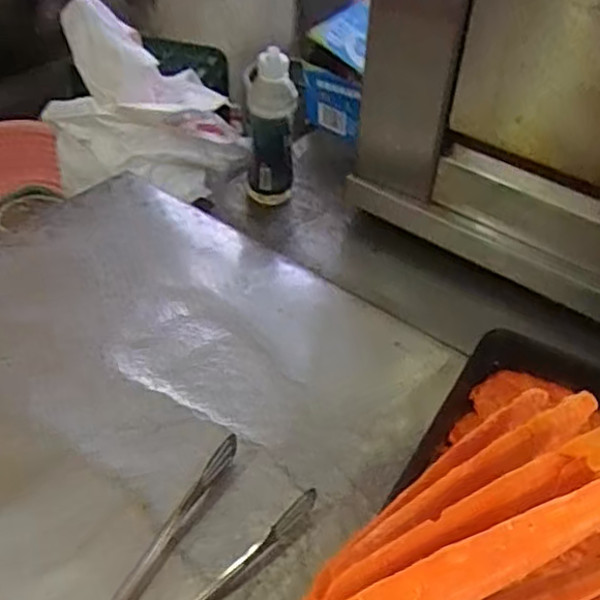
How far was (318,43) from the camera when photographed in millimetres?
1109

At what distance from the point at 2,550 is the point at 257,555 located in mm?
229

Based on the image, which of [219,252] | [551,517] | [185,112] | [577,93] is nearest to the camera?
[551,517]

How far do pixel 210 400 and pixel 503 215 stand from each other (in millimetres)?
473

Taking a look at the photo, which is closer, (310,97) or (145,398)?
(145,398)

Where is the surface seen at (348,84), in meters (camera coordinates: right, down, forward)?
(0.081, -0.363, 1.187)

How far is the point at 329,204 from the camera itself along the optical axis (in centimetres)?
109.2

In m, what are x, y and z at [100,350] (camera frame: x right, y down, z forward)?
(-0.229, 0.058, 0.795)

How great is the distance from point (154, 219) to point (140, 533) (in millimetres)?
486

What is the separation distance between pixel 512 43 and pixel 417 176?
0.22 metres

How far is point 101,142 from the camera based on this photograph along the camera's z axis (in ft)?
3.87

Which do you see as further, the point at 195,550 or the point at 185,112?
the point at 185,112

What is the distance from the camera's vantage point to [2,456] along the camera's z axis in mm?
680

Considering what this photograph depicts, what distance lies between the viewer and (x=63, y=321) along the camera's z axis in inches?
32.90

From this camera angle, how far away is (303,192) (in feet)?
3.66

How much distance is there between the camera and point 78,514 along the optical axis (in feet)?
2.09

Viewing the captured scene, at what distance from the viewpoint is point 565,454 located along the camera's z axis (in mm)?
334

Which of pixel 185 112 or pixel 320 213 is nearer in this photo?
pixel 320 213

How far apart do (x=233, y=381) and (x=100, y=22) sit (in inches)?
28.29

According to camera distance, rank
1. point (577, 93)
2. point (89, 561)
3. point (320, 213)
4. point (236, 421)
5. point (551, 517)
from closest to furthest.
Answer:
point (551, 517) < point (89, 561) < point (236, 421) < point (577, 93) < point (320, 213)

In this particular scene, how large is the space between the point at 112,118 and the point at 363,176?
43.1 centimetres

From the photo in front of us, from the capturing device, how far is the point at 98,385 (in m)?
0.76

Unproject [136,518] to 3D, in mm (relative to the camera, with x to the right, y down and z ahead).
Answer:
(-152, 203, 631)
